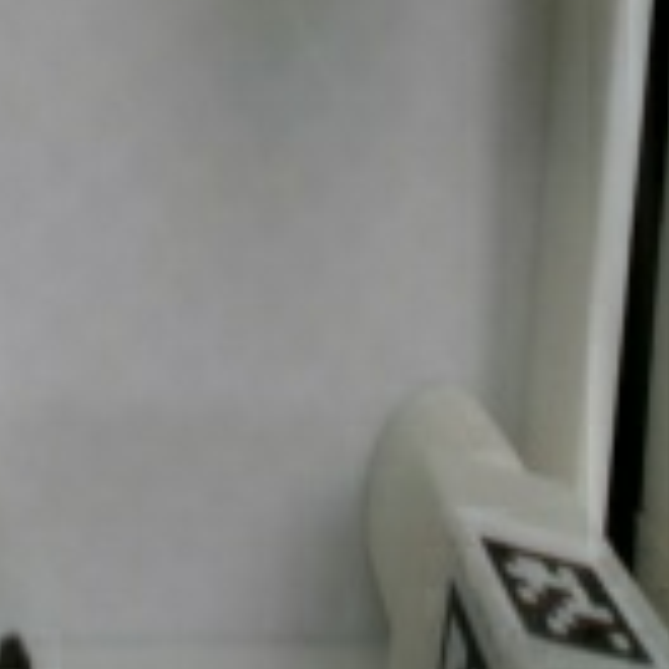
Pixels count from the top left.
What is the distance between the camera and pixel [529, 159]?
approximately 17.6 cm
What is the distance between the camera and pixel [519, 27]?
approximately 17.2 cm
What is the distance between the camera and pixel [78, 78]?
approximately 15.7 cm
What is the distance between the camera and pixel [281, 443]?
approximately 17.7 cm
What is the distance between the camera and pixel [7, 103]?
approximately 15.5 cm
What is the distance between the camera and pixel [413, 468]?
approximately 16.5 cm
